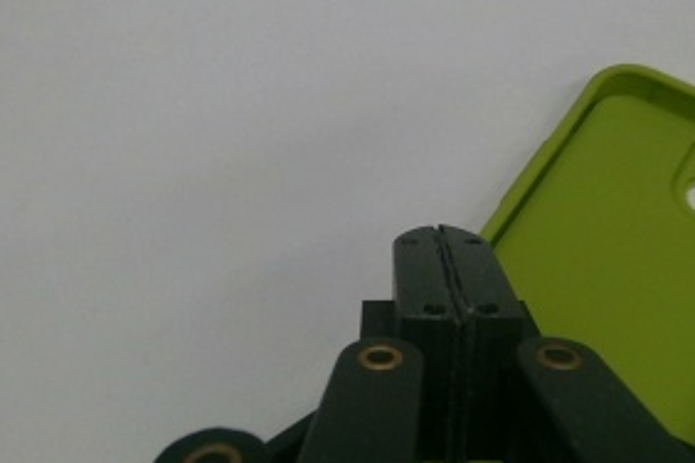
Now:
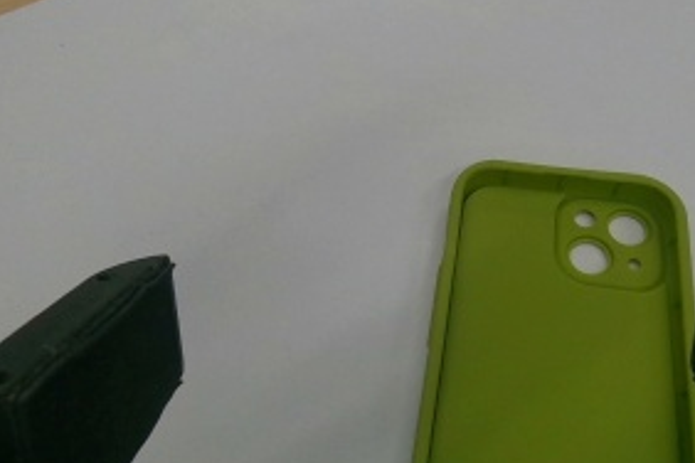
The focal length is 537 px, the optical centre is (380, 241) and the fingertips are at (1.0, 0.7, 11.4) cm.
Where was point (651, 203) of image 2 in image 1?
out of view
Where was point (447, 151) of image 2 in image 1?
[587, 55]
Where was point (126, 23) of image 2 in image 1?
out of view
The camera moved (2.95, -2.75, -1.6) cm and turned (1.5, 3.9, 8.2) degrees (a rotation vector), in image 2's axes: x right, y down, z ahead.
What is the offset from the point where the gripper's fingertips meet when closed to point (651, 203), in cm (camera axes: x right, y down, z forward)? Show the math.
Same point in image 1: out of view, so can't triangulate
Estimated depth ≈ 19.1 cm
Right of the camera = (x - centre x) · depth / focal length = (651 - 380) · 19.1 / 537 = 9.6 cm
Down from the camera = (y - centre y) · depth / focal length = (203 - 241) · 19.1 / 537 = -1.4 cm
From the fingertips = (right, down, depth) - fingertips = (9.6, -1.4, 19.1) - (1.0, 0.7, 11.4) = (8.6, -2.1, 7.7) cm
If I closed now, would that point be between the fingertips? no
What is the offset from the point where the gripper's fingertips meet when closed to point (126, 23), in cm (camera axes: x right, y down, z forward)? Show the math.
Same point in image 1: out of view, so can't triangulate
Estimated depth ≈ 26.8 cm
Right of the camera ≈ -12.8 cm
Down from the camera ≈ -11.0 cm
From the fingertips = (right, down, depth) - fingertips = (-12.8, -11.0, 26.8) - (1.0, 0.7, 11.4) = (-13.8, -11.7, 15.4) cm
If I closed now, would that point be between the fingertips? no
